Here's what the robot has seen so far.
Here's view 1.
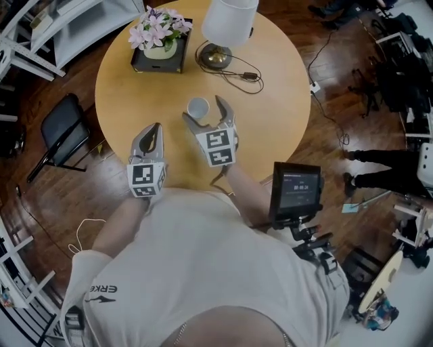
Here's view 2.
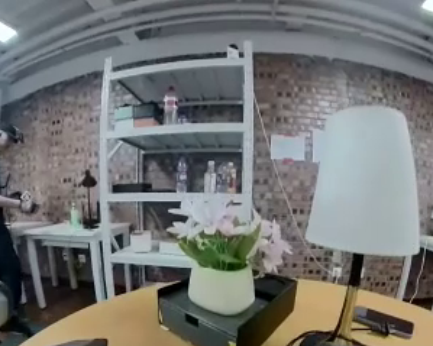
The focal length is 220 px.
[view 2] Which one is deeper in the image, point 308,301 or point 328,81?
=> Point 328,81
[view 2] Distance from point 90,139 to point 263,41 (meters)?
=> About 1.91 m
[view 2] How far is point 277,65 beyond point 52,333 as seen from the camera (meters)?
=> About 1.70 m
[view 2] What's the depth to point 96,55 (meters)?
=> About 2.20 m
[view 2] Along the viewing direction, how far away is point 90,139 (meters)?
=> About 2.10 m
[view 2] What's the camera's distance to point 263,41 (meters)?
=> About 2.02 m
